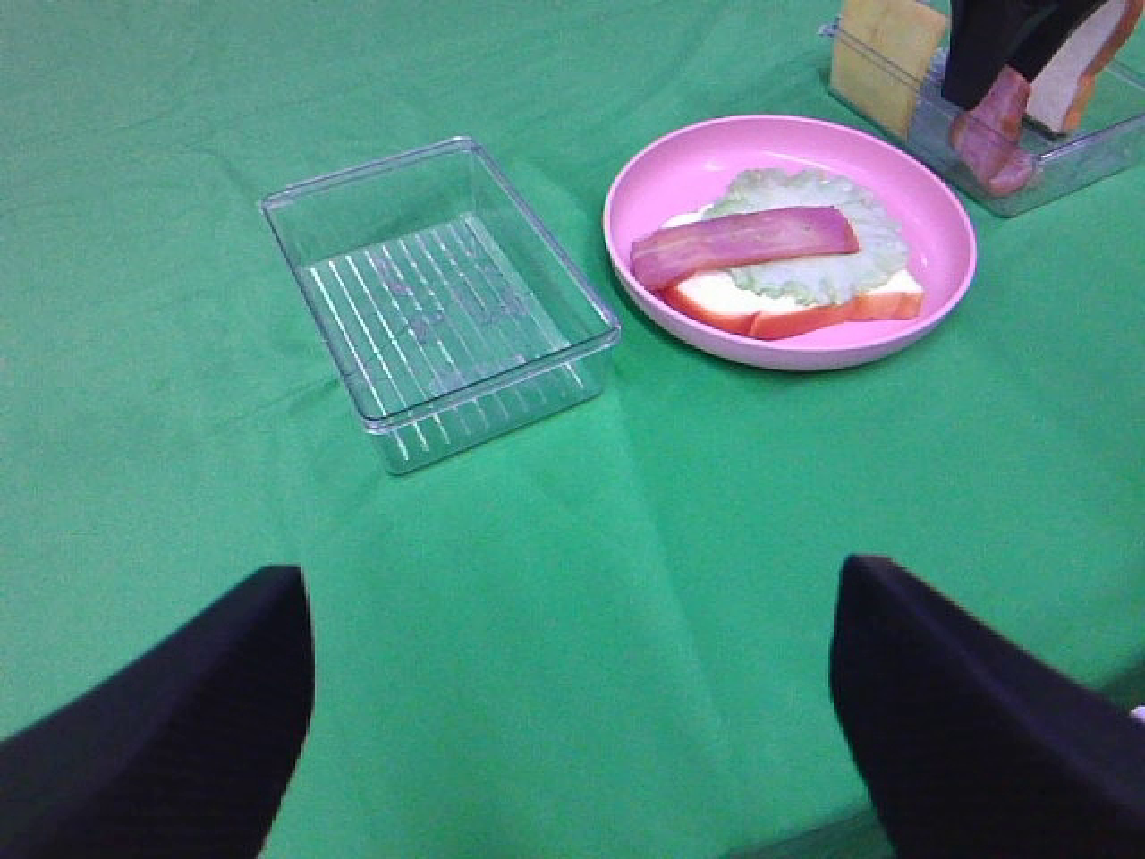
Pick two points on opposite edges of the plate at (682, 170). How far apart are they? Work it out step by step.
True size: about 20.8 cm
Opposite edges: (607, 242), (975, 242)
Size in pixels = 975 - 607 = 368 px
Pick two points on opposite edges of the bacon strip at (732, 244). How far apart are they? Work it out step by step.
True size: about 12.6 cm
Opposite edges: (632, 264), (848, 222)
Size in pixels = sqrt((848 - 632)^2 + (264 - 222)^2) = 220 px
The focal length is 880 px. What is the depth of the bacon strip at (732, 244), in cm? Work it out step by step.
Distance from the camera = focal length * true size / size in pixels = 880 * 12.6 / 220 = 50.4 cm
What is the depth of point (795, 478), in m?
0.43
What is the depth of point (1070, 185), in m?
0.57
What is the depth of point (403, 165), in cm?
52.7
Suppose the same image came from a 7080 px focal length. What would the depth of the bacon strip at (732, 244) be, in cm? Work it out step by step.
Distance from the camera = focal length * true size / size in pixels = 7080 * 12.6 / 220 = 405.5 cm
